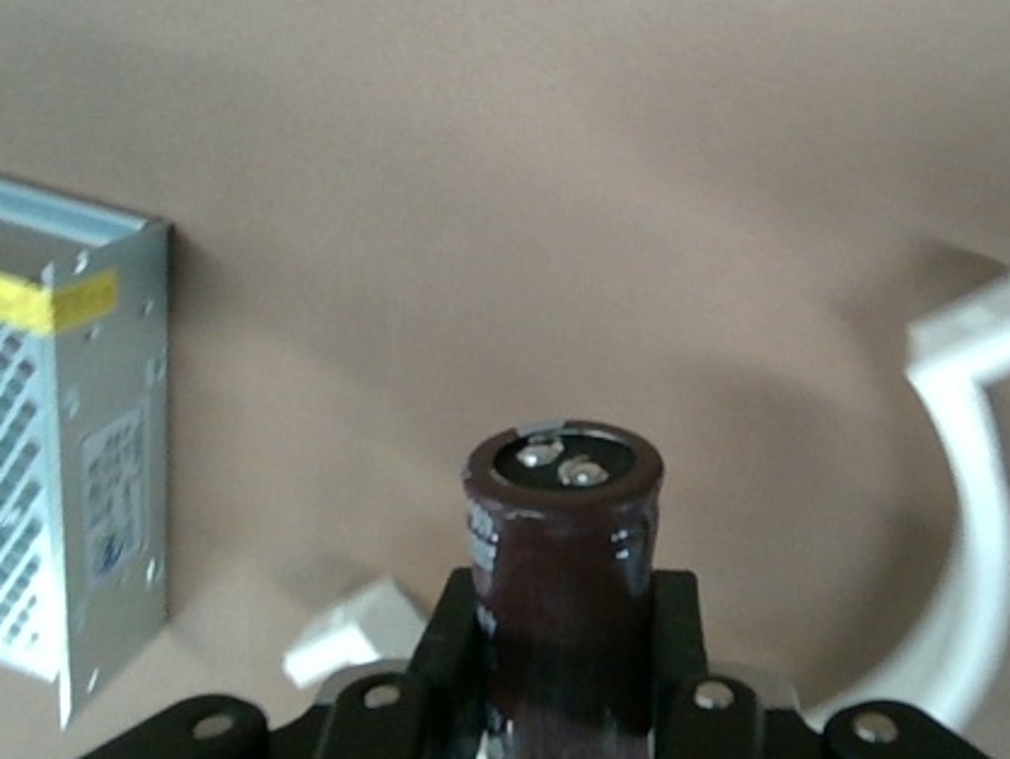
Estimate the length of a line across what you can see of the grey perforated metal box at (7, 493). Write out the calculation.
Actual size ≈ 12.3 cm
Endpoints: (6, 665), (9, 179)
Size in the image = √((9 - 6)² + (665 - 179)²) = 486 px
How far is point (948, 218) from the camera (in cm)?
18.8
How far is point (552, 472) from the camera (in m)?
0.14
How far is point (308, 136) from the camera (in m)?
0.21
